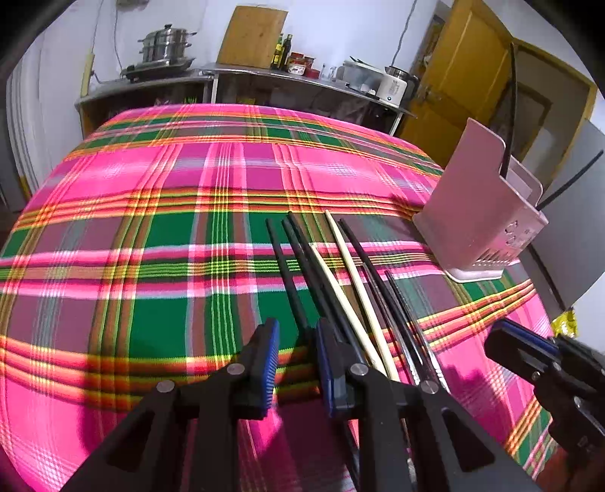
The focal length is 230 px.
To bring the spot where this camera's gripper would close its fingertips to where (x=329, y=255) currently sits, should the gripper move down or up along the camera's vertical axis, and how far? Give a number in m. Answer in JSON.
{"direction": "up", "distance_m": 0.042}

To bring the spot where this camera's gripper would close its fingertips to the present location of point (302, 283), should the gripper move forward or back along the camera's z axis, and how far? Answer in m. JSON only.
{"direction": "forward", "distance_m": 0.022}

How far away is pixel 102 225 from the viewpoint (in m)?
0.14

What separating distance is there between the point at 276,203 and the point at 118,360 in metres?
0.17

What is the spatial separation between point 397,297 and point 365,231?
0.223ft

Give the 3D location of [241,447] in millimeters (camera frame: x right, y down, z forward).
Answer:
(-28, 88, 84)

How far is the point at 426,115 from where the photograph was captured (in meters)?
1.12

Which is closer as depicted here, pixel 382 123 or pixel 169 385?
pixel 169 385

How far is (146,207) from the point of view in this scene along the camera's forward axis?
15.8cm

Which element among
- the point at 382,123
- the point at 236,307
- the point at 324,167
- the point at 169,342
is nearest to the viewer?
the point at 169,342

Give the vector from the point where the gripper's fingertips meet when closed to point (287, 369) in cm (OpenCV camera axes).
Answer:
(-0.6, 2.1, -1.5)

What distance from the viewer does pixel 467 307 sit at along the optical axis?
0.18 m

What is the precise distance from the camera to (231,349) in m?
0.12

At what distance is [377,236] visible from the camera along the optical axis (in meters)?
0.20

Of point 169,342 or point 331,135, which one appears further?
point 331,135

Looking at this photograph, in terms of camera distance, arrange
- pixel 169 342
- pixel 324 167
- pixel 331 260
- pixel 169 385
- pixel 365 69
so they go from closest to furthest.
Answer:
pixel 169 385
pixel 169 342
pixel 331 260
pixel 324 167
pixel 365 69

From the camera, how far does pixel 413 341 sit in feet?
0.47

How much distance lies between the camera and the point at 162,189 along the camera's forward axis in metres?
0.17

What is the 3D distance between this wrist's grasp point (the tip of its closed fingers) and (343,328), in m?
0.03

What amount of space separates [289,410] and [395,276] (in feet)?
0.43

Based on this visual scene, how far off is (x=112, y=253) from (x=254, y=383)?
0.454ft

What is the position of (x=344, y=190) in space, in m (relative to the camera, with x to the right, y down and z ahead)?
(0.048, -0.079, 0.237)

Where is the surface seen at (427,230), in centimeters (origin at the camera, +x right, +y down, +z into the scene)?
(14.2, -3.8, 22.9)

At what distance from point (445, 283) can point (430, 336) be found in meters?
0.07

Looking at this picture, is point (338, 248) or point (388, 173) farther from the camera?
point (388, 173)

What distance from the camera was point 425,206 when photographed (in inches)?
9.11

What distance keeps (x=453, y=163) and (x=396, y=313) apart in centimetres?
16.6
